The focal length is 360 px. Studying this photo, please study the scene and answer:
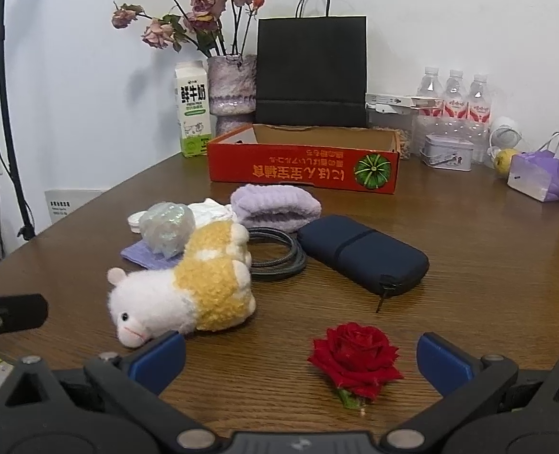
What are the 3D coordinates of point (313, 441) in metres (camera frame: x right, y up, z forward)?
(0.005, -0.037, 0.053)

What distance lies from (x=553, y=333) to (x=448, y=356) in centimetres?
23.7

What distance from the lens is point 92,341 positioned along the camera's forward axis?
261 mm

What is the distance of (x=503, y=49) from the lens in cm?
67.5

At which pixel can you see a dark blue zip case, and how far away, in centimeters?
(364,255), 32.5 centimeters

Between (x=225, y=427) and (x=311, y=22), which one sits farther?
(x=311, y=22)

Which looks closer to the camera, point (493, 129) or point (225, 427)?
point (225, 427)

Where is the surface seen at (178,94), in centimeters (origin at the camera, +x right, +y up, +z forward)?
(-23.9, 31.3, 77.7)

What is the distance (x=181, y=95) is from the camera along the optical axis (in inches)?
30.64

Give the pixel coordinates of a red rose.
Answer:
[357,358]

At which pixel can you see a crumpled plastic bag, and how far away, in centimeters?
(168, 224), 35.5 centimeters

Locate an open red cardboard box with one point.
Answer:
[304, 168]

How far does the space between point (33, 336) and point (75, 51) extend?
1.119 m

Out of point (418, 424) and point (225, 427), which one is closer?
point (418, 424)

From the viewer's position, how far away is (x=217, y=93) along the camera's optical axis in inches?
31.50

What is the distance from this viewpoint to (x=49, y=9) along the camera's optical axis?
93.0 cm

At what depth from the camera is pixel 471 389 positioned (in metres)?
0.066

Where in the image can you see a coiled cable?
(275, 255)

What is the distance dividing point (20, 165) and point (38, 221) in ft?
0.884

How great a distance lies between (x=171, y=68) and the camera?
3.064ft

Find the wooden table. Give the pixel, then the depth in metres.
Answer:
(518, 269), 0.336 metres

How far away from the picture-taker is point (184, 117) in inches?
31.52

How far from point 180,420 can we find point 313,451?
0.087ft
